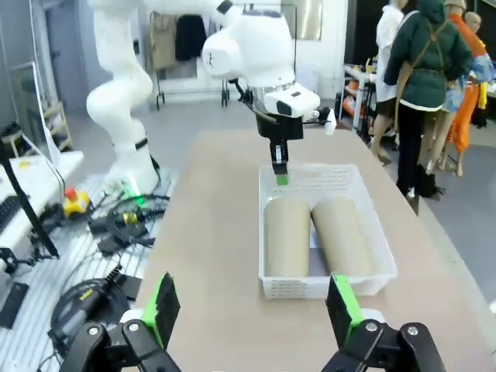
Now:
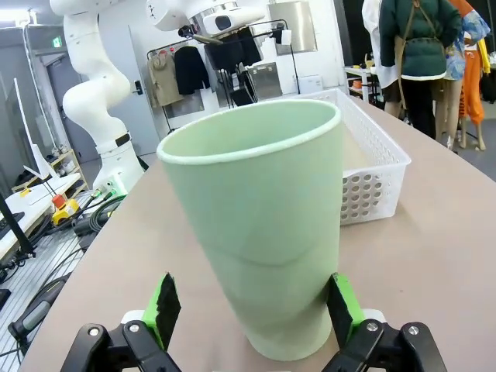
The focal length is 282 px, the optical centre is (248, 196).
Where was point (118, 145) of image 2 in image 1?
[137, 148]
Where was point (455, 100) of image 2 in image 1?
[444, 131]
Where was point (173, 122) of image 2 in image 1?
[164, 86]
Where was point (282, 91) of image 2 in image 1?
hidden
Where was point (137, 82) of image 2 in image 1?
[136, 42]
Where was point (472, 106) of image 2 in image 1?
[459, 134]
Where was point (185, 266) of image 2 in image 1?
[237, 318]
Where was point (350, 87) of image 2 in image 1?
[346, 86]
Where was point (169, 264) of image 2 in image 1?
[223, 314]
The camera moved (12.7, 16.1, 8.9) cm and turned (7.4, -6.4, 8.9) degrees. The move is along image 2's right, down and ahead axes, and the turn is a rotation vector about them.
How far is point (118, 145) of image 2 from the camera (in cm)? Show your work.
Same point in image 1: (137, 148)
Lens distortion: too large to triangulate
Depth by eye ≈ 77.0 cm
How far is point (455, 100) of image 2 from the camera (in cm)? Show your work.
Same point in image 1: (444, 131)
Lens distortion: too large to triangulate
Depth by eye ≈ 161.4 cm
